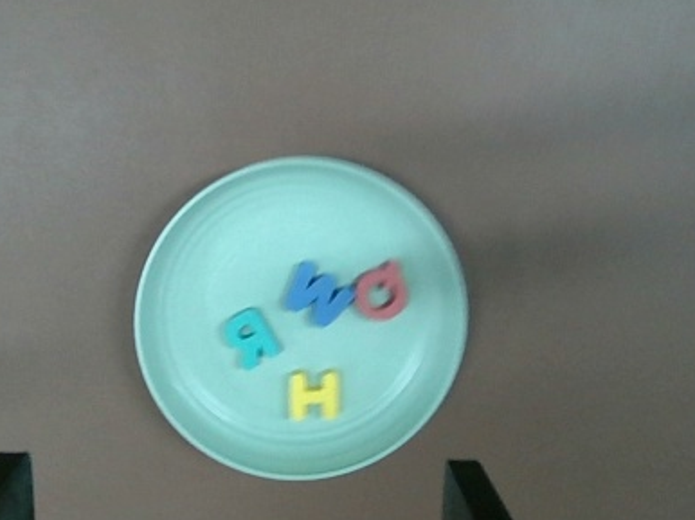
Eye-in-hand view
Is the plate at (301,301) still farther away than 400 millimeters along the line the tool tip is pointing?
no
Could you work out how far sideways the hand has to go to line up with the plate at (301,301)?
right by 20 millimeters
